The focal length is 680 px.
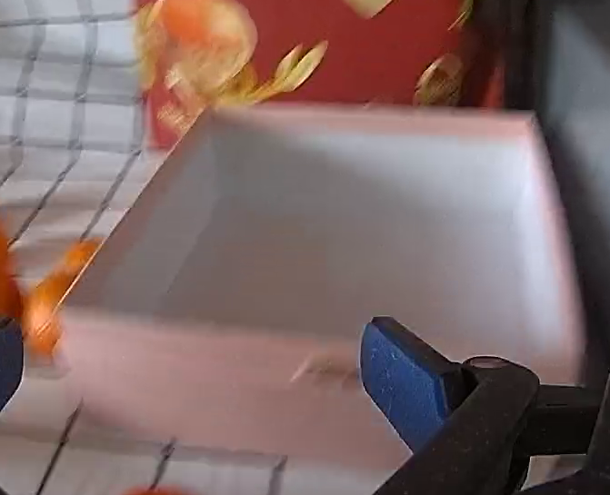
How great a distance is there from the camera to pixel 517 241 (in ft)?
1.269

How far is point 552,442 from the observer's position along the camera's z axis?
0.296ft

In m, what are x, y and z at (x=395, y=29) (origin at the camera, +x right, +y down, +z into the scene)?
(0.053, -0.120, 0.363)

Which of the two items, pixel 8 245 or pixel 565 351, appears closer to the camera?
pixel 565 351

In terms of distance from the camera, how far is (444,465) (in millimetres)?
73

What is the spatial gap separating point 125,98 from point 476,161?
10.72 inches

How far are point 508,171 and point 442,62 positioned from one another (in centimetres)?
7.6

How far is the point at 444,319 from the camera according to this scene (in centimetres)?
34.1

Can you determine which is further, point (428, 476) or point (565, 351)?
point (565, 351)

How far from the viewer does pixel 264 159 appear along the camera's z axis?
411 millimetres

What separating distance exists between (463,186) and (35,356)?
0.852 ft

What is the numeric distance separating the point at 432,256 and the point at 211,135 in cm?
15.1

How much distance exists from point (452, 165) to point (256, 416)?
20.4cm

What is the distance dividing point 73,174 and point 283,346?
1.005ft

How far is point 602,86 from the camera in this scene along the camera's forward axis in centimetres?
30.1

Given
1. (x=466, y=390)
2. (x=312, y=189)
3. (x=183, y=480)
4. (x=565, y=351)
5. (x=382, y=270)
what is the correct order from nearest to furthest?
(x=466, y=390) < (x=565, y=351) < (x=183, y=480) < (x=382, y=270) < (x=312, y=189)

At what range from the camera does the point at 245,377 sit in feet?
0.807

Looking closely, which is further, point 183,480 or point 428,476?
point 183,480

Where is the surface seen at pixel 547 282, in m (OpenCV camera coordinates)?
(0.109, 0.018, 0.290)

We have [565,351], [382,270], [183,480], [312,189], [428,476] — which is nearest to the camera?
[428,476]

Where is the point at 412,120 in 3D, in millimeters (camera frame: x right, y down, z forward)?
(62, -71, 381)

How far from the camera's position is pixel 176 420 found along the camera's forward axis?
0.886 feet

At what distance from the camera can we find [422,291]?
0.360 metres
